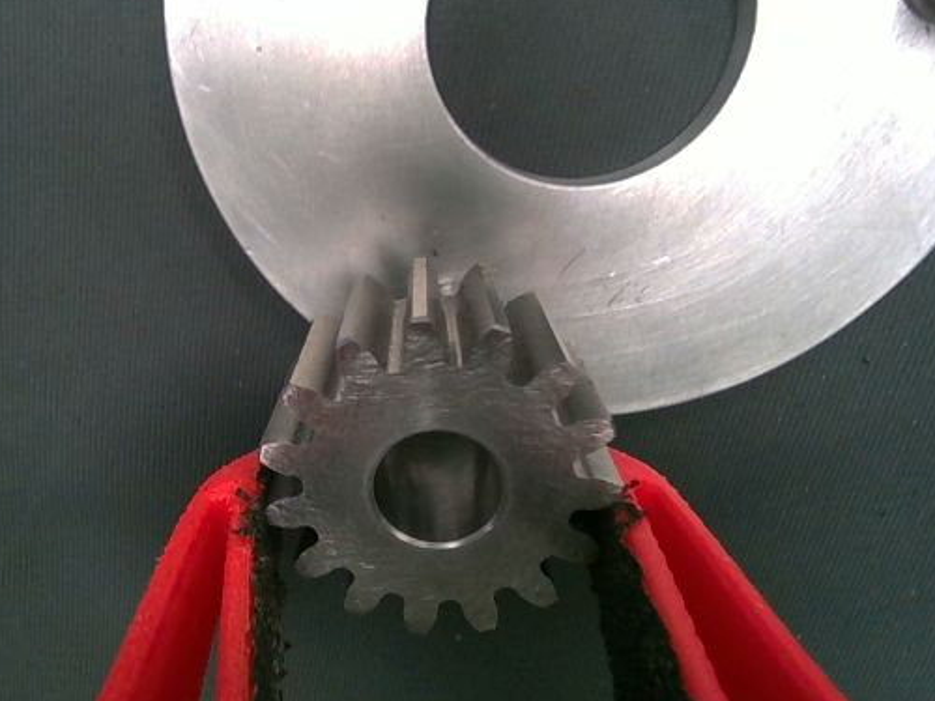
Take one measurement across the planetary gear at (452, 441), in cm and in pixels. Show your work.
Actual span ~ 4.2 cm
Edges: (386, 596), (512, 302)
Apparent span = sqrt((512 - 386)**2 + (596 - 302)**2) = 320 px
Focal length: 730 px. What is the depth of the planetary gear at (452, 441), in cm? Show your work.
Distance = focal length * actual span / apparent span = 730 * 4.2 / 320 = 9.6 cm
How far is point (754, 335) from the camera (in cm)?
12.6
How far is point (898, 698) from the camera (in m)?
0.155
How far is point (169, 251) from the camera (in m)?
0.139
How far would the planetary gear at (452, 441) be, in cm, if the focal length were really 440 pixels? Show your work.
Distance = focal length * actual span / apparent span = 440 * 4.2 / 320 = 5.8 cm
